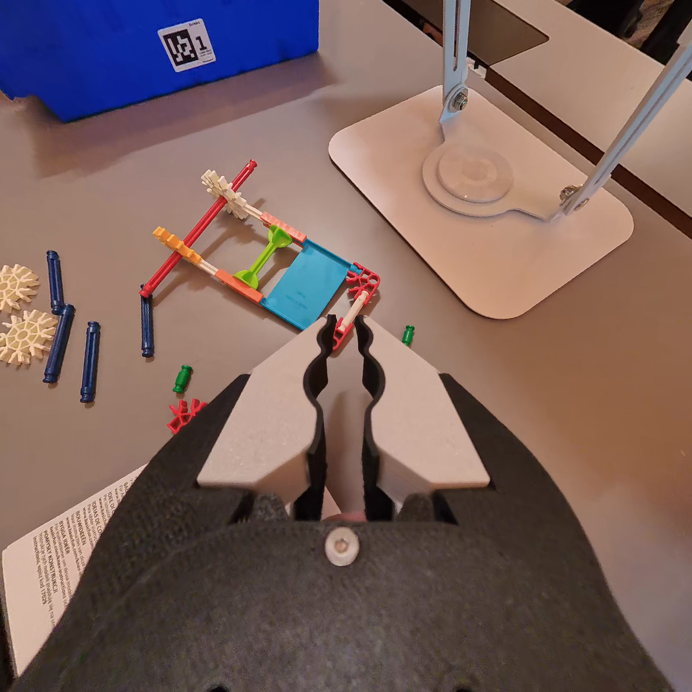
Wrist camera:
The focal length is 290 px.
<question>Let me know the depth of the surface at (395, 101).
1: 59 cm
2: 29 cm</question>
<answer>2</answer>
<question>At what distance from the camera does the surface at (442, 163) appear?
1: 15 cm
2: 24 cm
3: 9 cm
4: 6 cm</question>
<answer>2</answer>
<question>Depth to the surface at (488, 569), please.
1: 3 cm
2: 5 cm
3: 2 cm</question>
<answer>2</answer>
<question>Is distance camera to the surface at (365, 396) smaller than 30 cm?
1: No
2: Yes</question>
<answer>2</answer>
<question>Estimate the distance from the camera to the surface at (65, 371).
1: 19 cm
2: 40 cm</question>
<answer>1</answer>
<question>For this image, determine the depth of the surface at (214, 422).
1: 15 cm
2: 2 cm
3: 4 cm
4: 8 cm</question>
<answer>4</answer>
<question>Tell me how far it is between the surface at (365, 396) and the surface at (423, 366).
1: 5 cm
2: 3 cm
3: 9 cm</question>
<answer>3</answer>
